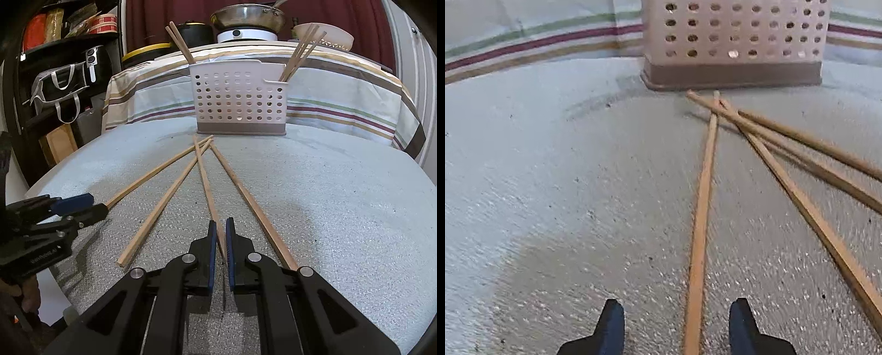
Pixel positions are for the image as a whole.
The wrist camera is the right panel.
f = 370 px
[request] depth of the point at (x=794, y=186)
[reply] Approx. 7.7 inches
[request] depth of the pink perforated utensil caddy @ (x=733, y=10)
[reply] Approx. 11.8 inches
[request] depth of the striped tablecloth @ (x=467, y=10)
[reply] Approx. 17.8 inches
[request] depth of the point at (x=685, y=22)
[reply] Approx. 11.8 inches
[request] depth of the point at (x=775, y=335)
[reply] Approx. 4.9 inches
